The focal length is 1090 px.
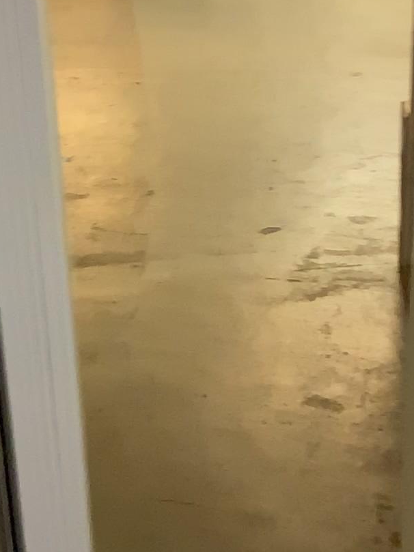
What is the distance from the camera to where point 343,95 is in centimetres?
312

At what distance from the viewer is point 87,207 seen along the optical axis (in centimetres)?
197

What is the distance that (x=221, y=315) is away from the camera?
3.74 metres

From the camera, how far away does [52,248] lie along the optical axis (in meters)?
0.87

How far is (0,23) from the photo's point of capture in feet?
2.54

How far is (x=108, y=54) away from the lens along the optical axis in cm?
183

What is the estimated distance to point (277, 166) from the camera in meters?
3.24

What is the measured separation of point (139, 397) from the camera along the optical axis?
11.0 feet

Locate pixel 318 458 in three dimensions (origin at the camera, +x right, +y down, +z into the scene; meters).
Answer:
(0.30, 0.49, 3.03)

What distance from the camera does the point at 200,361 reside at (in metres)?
3.50
